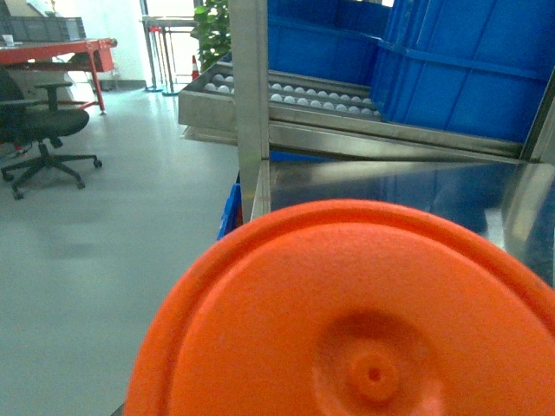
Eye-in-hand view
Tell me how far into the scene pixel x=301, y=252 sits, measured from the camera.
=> about 3.1 inches
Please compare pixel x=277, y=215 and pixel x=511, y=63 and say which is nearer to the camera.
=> pixel x=277, y=215
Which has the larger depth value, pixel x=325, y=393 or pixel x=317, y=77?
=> pixel x=317, y=77
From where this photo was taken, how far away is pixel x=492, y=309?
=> about 2.8 inches
